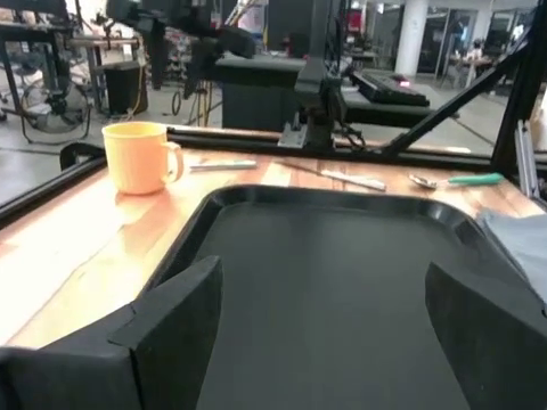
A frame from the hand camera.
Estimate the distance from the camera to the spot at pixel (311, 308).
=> ~0.330 meters
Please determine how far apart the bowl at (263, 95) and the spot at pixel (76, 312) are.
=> not in the image
